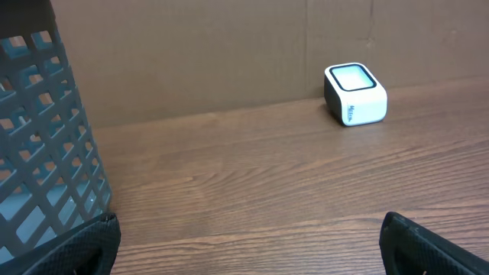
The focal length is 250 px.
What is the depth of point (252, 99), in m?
0.633
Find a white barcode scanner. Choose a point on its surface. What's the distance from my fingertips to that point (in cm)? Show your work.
Where the fingertips would meet: at (243, 226), depth ≈ 9.5 cm
White barcode scanner: at (355, 93), depth ≈ 46.7 cm
Ahead = object depth - fingertip depth = 46.7 - 9.5 = 37.2 cm
Right of the fingertips ≈ 20.8 cm
Down from the fingertips ≈ -11.9 cm
Total distance = √(ahead² + right² + down²) = √(37.2² + 20.8² + (-11.9)²) = 44.3 cm
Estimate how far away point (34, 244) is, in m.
0.186
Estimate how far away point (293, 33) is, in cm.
56.2
